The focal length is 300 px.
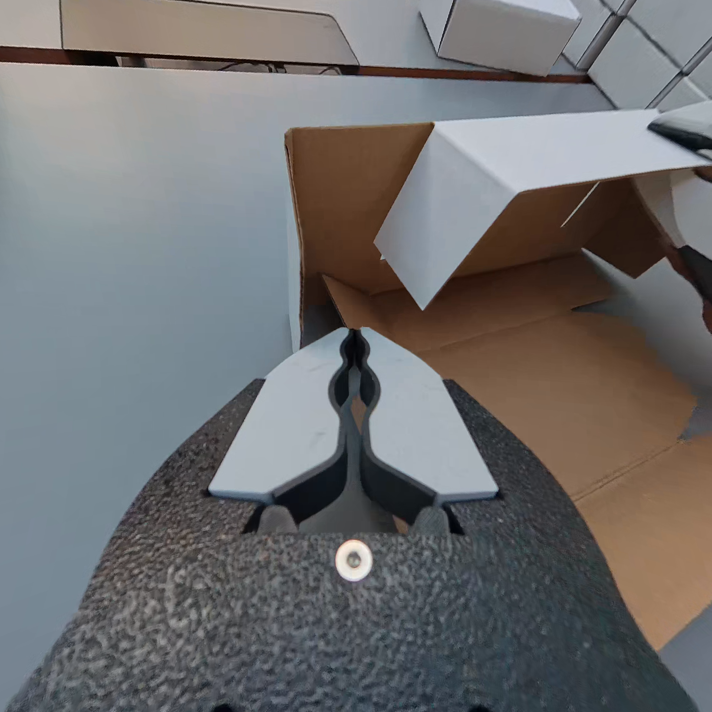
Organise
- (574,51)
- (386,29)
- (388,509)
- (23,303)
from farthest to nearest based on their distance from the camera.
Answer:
(574,51)
(386,29)
(23,303)
(388,509)

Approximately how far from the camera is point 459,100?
0.321 meters

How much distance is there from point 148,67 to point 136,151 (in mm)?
111

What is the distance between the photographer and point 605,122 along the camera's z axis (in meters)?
0.136

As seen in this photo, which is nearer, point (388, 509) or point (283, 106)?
point (388, 509)

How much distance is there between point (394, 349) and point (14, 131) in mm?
296

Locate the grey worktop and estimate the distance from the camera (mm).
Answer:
[134, 231], 188 mm

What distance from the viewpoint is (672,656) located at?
0.503ft

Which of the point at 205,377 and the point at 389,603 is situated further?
the point at 205,377

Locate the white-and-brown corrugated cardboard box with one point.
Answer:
(500, 369)

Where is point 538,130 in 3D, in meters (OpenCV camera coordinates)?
(0.074, -0.091, 0.121)

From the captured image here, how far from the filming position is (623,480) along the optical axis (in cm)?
18.1

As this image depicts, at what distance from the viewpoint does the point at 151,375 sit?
15.7 cm

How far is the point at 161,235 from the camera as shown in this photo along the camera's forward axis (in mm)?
190

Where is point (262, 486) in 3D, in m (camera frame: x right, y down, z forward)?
(-0.020, 0.028, 0.064)

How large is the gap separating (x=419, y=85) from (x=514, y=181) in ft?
1.044

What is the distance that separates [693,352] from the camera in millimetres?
244

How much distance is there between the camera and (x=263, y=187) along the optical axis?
0.729 feet

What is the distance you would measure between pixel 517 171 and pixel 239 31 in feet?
1.186
